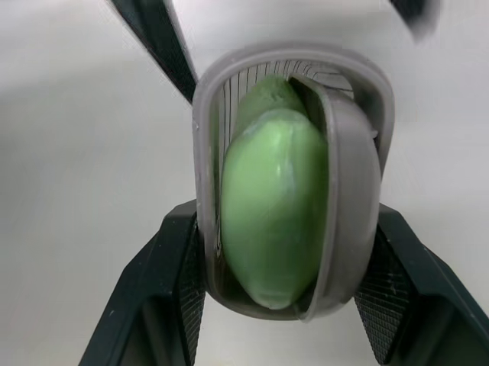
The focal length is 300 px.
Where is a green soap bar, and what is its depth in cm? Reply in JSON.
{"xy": [271, 198], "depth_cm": 5.8}
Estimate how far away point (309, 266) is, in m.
0.06
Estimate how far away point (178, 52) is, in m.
0.08
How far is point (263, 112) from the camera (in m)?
0.07
